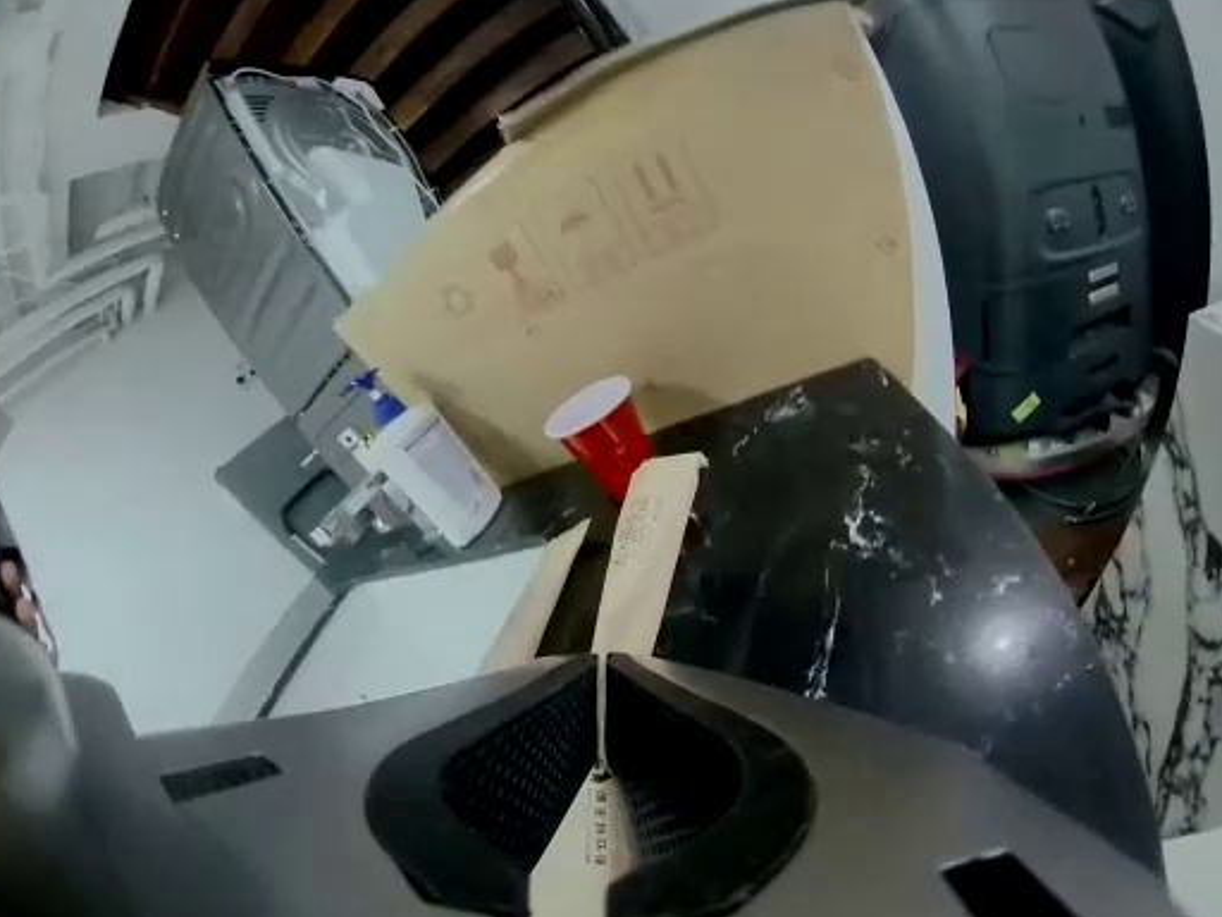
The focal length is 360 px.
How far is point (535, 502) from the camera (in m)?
0.365
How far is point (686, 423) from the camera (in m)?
0.325
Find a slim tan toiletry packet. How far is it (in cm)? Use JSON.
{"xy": [640, 543], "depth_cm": 13.4}
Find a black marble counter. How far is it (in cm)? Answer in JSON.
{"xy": [905, 557], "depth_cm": 13.6}
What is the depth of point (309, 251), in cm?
51.8
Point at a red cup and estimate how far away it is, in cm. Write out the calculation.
Pixel: (600, 438)
Endpoints: (580, 465), (636, 409)
Apparent size = √((636 - 580)² + (465 - 409)²) = 79 px
Real size ≈ 5.7 cm
Distance = focal length × real size / apparent size = 360 × 5.7 / 79 = 26.0 cm
